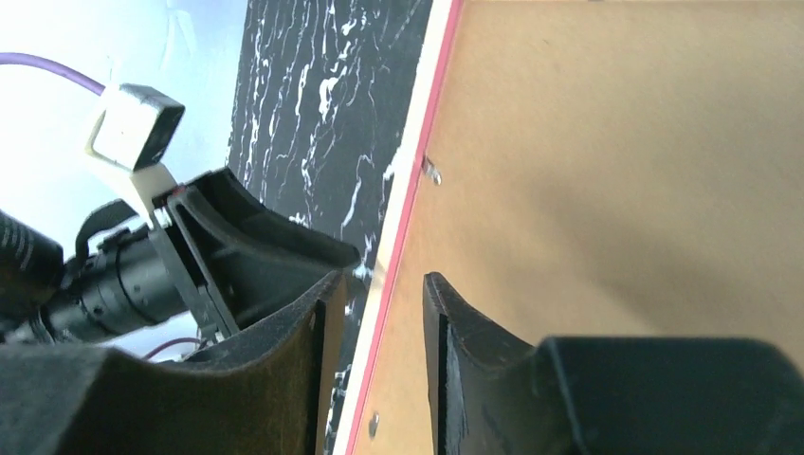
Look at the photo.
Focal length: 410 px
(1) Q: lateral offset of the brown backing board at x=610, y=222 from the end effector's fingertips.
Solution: 10.0 centimetres right
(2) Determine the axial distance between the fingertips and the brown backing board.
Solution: 3.6 centimetres
